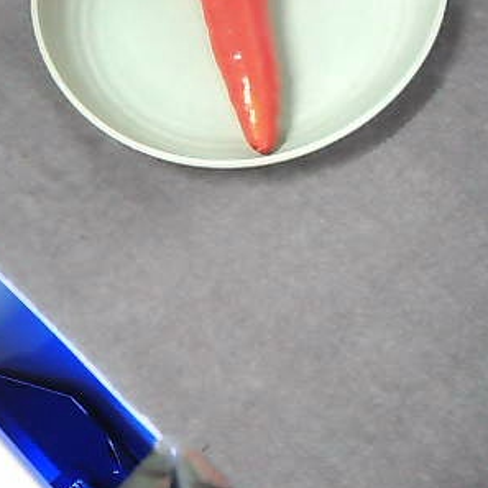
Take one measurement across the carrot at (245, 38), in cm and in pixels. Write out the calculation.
Actual size ≈ 2.8 cm
Endpoints: (212, 45), (271, 33)
Size in the image = √((271 - 212)² + (45 - 33)²) = 60 px
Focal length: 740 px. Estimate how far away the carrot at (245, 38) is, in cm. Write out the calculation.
Depth = focal length × actual size / size in the image = 740 × 2.8 / 60 = 34.5 cm
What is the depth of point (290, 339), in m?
0.334
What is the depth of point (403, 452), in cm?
31.7
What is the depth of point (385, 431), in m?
0.320
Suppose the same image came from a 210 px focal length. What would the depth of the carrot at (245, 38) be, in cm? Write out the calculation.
Depth = focal length × actual size / size in the image = 210 × 2.8 / 60 = 9.8 cm
